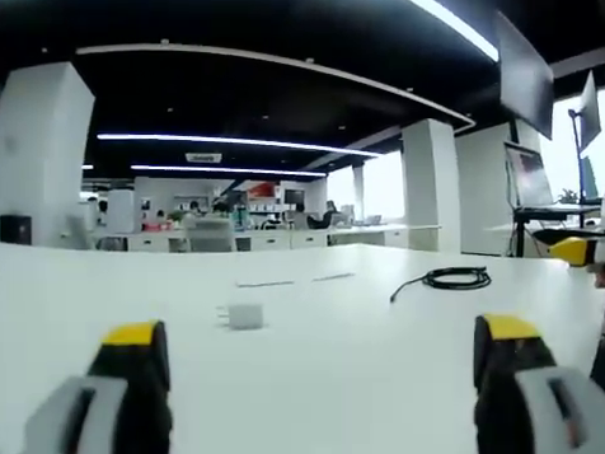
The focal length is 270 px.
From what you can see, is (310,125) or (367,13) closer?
(367,13)

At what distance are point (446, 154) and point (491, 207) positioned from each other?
4.519ft

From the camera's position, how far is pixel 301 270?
76.6cm

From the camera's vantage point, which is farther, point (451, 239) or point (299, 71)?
point (451, 239)

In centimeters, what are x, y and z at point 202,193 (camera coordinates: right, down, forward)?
(-226.9, -70.9, 575.8)

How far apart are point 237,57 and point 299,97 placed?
1309 millimetres

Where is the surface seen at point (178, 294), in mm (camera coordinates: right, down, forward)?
(-240, 135, 471)

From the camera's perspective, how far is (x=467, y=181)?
4.626m

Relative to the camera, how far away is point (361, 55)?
265.6 cm

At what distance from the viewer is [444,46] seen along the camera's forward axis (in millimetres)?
2304

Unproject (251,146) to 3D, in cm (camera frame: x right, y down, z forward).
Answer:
(-110.4, -167.3, 542.2)

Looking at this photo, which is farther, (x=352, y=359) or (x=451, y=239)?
(x=451, y=239)

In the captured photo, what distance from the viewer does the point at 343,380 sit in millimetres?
209

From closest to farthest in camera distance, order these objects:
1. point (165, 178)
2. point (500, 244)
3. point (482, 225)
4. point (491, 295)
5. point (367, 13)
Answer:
1. point (491, 295)
2. point (367, 13)
3. point (500, 244)
4. point (482, 225)
5. point (165, 178)

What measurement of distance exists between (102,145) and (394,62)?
576.6 cm

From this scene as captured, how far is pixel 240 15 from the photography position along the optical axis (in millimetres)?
1921

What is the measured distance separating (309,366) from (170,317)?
228 mm

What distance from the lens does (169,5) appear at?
1.582m

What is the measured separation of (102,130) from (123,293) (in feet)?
17.183

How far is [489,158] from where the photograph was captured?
4.099 m

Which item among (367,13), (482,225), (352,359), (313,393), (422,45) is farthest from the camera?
(482,225)

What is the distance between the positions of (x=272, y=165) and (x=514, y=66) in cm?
584.8

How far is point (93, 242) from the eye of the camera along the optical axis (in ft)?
6.257
